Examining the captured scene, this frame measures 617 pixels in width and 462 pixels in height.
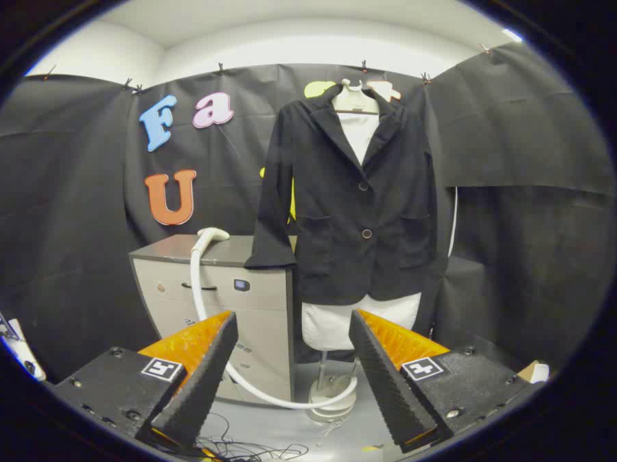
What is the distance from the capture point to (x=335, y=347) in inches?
19.75

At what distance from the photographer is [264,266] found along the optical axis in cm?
49.7

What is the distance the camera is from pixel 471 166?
0.742 meters

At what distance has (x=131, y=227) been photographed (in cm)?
87.9

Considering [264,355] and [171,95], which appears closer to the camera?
[264,355]

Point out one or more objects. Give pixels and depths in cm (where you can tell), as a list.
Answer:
- floor (276, 428)
- white hose (198, 286): 47.3 cm
- jacket (355, 197): 50.1 cm
- mannequin (329, 323): 49.6 cm
- white shirt (359, 131): 49.9 cm
- grey cabinet (224, 301): 55.5 cm

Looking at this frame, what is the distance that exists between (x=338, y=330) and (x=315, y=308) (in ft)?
0.302

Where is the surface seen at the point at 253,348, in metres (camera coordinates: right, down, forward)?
(-0.171, 0.438, 0.602)

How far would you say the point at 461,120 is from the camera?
2.330 ft

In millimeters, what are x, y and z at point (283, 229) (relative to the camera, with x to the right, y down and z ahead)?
(-65, -5, 570)

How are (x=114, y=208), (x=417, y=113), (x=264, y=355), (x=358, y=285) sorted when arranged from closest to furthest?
(x=358, y=285)
(x=264, y=355)
(x=114, y=208)
(x=417, y=113)

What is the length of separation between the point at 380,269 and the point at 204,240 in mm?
496

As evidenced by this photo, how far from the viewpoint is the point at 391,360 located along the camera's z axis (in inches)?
3.27

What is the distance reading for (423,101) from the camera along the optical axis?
947 millimetres

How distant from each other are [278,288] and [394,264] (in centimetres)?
30.1

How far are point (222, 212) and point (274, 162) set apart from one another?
53.8 cm

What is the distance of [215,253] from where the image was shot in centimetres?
57.5

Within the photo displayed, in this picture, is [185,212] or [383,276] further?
[185,212]
